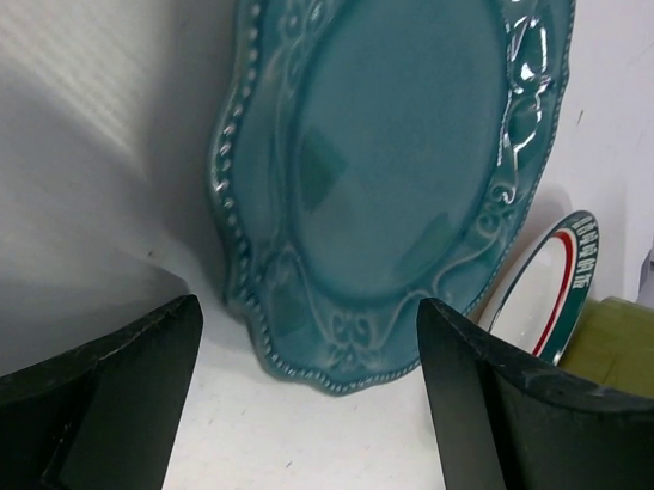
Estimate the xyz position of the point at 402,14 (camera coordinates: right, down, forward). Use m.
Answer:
(0.026, -0.080, 0.163)

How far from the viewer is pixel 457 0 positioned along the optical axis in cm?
18.0

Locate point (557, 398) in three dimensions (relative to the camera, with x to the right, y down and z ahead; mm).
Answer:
(34, 23, 69)

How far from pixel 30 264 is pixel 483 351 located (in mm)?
107

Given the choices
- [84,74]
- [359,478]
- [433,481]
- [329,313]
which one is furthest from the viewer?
[433,481]

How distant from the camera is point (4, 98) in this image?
9.9cm

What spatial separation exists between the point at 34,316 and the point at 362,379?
12.3cm

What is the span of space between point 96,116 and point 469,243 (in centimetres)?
18.6

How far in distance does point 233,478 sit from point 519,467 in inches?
6.19

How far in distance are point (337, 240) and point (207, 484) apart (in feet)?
0.37

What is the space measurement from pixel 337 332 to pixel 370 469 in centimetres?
14.8

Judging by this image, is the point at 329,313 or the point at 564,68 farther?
the point at 564,68

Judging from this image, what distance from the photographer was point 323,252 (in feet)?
0.57

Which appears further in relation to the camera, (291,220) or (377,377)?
(377,377)

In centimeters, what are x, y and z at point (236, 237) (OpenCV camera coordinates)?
(-2.4, -0.2, 12.3)

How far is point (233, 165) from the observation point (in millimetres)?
117

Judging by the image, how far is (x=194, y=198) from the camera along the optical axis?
0.454 ft

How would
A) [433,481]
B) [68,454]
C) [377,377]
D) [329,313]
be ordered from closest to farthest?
[68,454] < [329,313] < [377,377] < [433,481]

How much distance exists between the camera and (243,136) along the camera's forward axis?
0.12 meters

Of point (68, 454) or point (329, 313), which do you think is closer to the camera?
point (68, 454)

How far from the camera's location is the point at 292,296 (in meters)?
0.15

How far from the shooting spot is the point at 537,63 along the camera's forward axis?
219mm

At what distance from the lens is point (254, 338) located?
0.470ft
